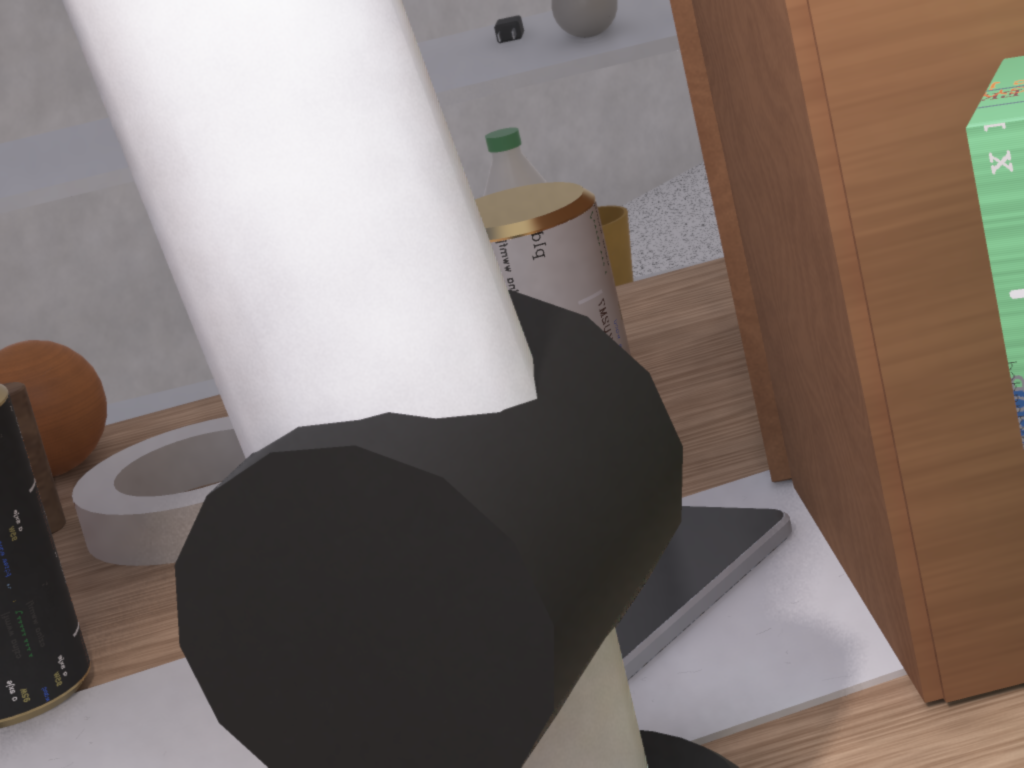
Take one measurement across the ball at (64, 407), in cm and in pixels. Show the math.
Actual size ≈ 6.1 cm
Endpoints: (27, 340), (90, 452)
Size in pixels = √((90 - 27)² + (452 - 340)²) = 129 px
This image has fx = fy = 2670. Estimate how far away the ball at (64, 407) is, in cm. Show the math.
Depth = focal length × actual size / size in pixels = 2670 × 6.1 / 129 = 126.3 cm
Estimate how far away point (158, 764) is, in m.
0.940
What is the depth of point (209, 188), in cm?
66.5
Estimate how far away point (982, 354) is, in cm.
81.4
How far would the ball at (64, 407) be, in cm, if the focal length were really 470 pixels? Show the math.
Depth = focal length × actual size / size in pixels = 470 × 6.1 / 129 = 22.2 cm
